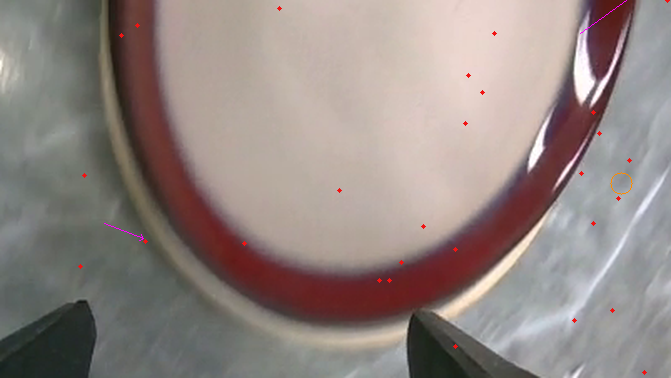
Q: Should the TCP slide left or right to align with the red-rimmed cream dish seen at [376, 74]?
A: right
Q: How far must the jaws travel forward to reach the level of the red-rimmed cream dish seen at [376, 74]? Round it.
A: 11 cm
